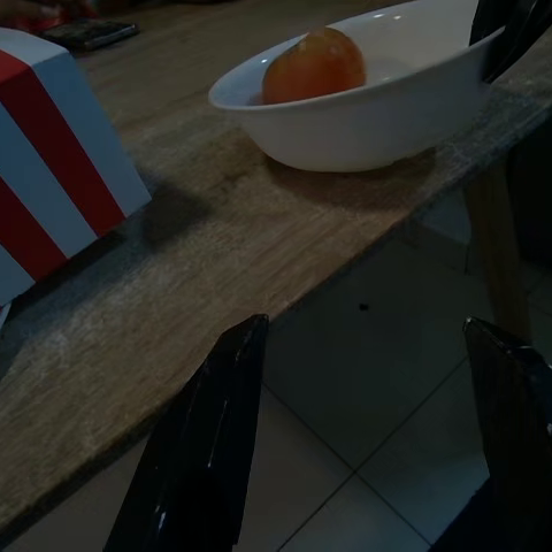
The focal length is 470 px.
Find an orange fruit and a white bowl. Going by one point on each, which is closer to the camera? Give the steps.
Orange fruit: pixel (326, 63), depth ≈ 24.1 cm
White bowl: pixel (424, 91), depth ≈ 19.8 cm
Depths: 19.8 < 24.1
Closer to the camera: white bowl
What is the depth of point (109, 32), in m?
0.555
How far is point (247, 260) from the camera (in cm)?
20.9
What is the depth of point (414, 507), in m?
0.821
